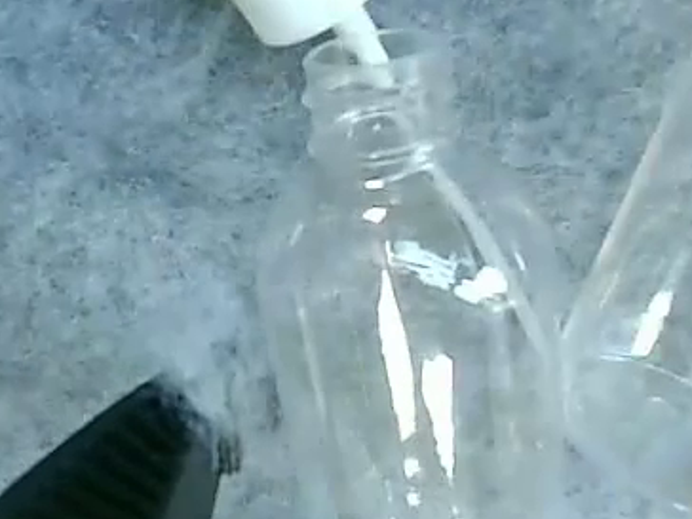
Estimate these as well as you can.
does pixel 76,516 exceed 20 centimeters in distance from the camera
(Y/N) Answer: N.
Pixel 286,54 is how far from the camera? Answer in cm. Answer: 10.8 centimeters.
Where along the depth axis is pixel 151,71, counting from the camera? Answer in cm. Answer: 10.9 centimeters.
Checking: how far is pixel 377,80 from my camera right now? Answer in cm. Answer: 10.7 centimeters.
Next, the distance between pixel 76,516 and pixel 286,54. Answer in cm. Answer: 6.1 centimeters.
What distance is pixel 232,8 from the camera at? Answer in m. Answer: 0.106 meters.
